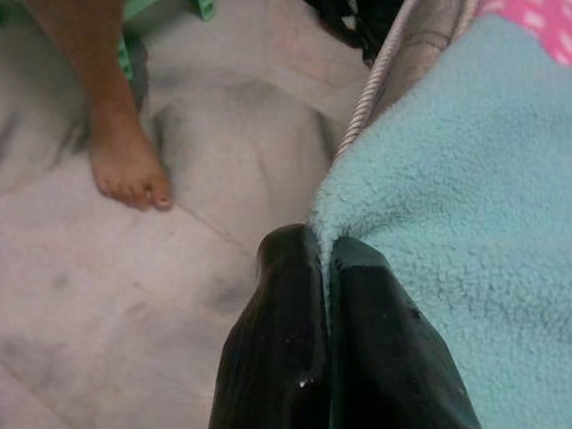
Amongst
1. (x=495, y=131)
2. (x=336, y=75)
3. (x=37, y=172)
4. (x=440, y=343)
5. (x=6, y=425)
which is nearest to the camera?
(x=440, y=343)

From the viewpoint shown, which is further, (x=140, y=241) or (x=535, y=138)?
(x=140, y=241)

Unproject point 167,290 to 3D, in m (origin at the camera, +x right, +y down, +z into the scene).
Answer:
(-0.169, 0.108, 0.589)

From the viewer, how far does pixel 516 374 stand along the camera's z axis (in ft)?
0.299

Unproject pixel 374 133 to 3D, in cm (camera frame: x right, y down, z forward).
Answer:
(2.2, -2.0, 10.3)

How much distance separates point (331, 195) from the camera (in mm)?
89

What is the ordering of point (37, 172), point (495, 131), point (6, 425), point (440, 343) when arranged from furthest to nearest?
point (37, 172)
point (6, 425)
point (495, 131)
point (440, 343)

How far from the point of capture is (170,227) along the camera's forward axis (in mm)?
639

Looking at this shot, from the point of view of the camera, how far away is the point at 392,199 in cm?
9.9

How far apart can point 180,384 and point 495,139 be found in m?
0.514

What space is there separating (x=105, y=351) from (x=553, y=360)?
1.854ft

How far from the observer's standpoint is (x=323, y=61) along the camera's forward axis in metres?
0.863

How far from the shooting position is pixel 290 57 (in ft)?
2.801

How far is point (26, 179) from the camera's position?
67.4 cm

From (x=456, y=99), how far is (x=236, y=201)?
0.565m

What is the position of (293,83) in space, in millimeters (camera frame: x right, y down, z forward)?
(15, -256, 818)

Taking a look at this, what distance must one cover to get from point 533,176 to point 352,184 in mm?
64

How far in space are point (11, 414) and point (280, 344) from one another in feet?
2.014

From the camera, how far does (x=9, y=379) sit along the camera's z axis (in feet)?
1.750

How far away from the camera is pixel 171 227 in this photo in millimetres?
639

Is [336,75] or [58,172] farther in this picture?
[336,75]

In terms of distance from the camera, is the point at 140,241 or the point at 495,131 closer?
the point at 495,131

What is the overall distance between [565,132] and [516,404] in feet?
0.290
